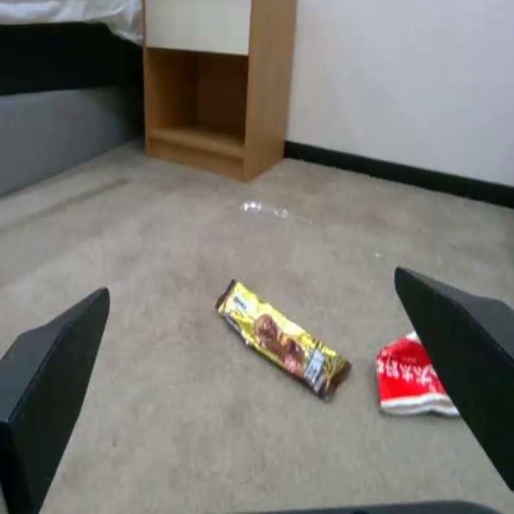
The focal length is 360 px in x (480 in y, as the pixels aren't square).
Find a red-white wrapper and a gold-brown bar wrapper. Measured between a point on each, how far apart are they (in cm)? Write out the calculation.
Red-white wrapper: pixel (410, 376), depth ≈ 45.7 cm
Gold-brown bar wrapper: pixel (282, 338), depth ≈ 51.2 cm
Gap across the image ≈ 15.9 cm
Depth gap = 51.2 - 45.7 = 5.5 cm
Straight-line distance = sqrt(gap across the image^2 + depth gap^2) = sqrt(15.9^2 + 5.5^2) = 16.8 cm
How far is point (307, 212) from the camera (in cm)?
92.8
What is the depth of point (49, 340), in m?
0.093
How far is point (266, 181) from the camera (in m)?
1.114
